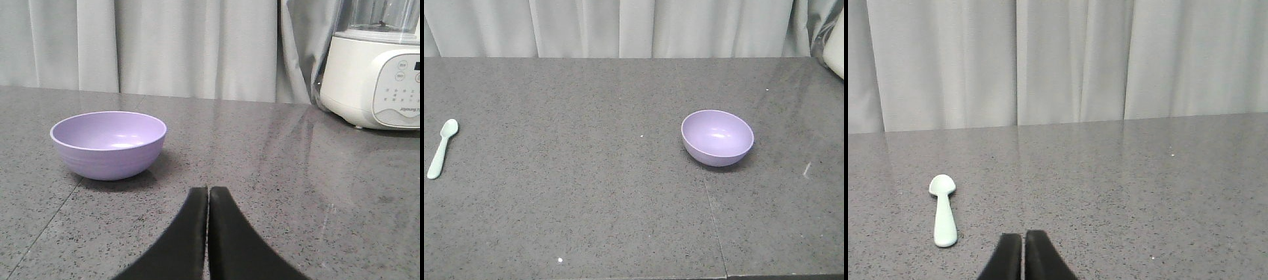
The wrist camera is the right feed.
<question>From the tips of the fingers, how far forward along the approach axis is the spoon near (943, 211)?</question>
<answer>Approx. 25.1 centimetres.</answer>
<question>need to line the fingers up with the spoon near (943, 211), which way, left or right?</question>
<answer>Left.</answer>
